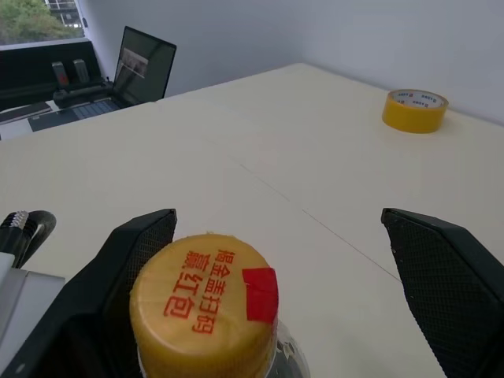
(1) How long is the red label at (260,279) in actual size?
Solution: 1.2 centimeters.
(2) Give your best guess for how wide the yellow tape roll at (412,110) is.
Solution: 8.5 centimeters.
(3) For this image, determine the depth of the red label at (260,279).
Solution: 6.8 centimeters.
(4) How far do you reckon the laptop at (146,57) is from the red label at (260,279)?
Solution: 94.2 centimeters.
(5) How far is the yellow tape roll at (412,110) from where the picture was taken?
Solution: 46.4 centimeters.
